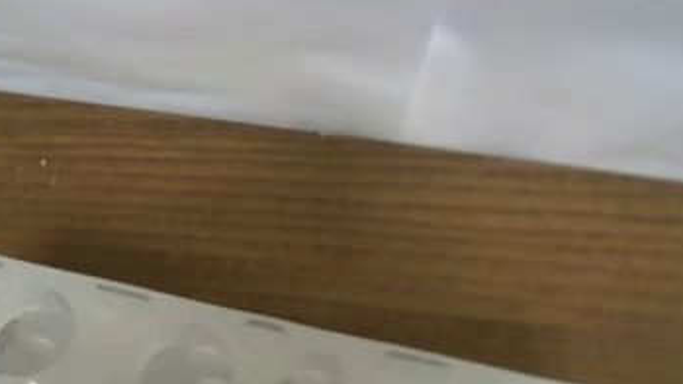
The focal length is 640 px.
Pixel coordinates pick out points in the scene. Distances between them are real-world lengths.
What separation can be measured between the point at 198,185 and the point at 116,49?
65 millimetres

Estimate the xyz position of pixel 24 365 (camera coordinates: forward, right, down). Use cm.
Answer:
(11.5, -6.1, 3.3)

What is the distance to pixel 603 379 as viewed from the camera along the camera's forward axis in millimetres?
230

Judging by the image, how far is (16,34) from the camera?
258mm

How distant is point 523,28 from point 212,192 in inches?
5.11

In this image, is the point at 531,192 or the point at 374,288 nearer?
the point at 374,288

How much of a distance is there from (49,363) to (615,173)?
0.246 meters

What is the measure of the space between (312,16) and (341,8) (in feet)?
0.036

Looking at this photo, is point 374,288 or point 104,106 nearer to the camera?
point 374,288

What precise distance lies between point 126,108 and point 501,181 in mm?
166

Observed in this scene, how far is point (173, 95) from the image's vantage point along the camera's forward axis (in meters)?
0.275

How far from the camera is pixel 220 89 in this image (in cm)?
26.9

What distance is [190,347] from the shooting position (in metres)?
0.116

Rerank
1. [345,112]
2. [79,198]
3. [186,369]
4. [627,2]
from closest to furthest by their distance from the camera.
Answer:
[186,369]
[627,2]
[79,198]
[345,112]

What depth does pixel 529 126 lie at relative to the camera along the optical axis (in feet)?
0.896

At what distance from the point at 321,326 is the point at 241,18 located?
0.385 feet

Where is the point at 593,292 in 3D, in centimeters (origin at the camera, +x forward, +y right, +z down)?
(25.1, 9.3, 3.8)

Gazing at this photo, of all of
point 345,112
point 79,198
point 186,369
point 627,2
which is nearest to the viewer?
point 186,369

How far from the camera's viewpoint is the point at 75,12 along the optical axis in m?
0.246

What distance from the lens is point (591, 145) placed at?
278mm

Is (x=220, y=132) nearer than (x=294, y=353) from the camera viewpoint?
No

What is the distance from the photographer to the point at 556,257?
25.9 cm

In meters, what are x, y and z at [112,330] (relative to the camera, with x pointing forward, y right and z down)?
(0.117, -0.044, 0.026)
